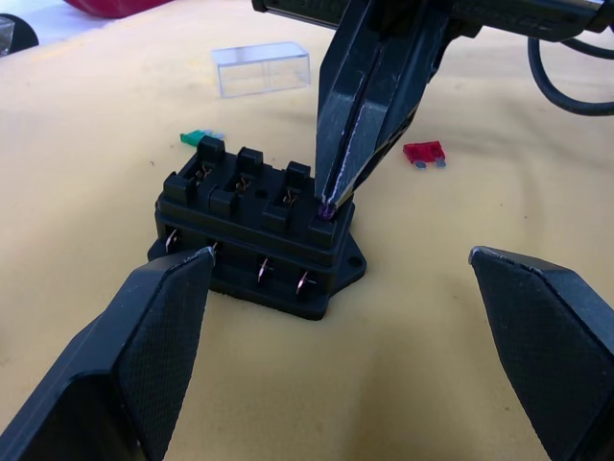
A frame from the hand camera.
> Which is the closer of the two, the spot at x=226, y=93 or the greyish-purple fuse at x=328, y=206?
greyish-purple fuse at x=328, y=206
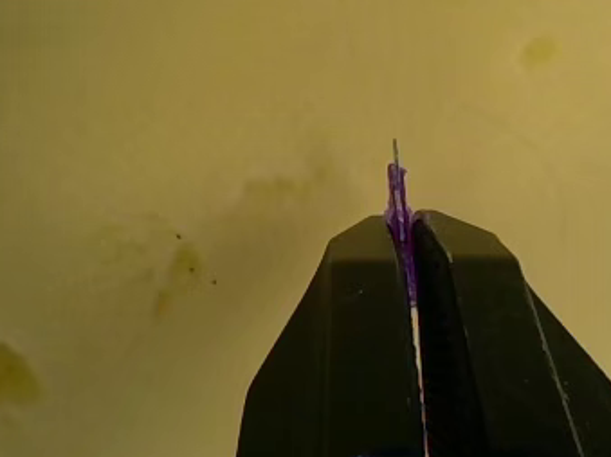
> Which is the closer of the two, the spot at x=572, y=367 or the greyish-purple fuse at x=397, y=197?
spot at x=572, y=367
